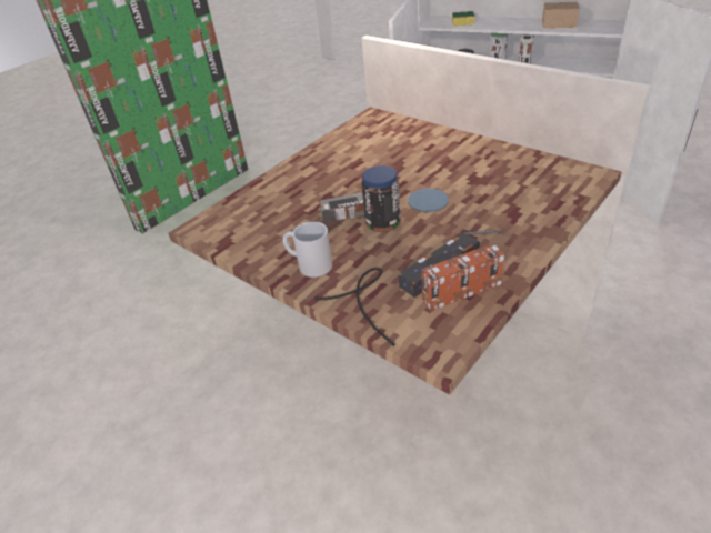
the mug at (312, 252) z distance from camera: 1.18 m.
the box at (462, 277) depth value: 1.09 m.
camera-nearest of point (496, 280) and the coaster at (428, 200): Point (496, 280).
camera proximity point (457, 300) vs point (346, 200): Point (457, 300).
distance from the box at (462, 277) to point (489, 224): 0.27 m.
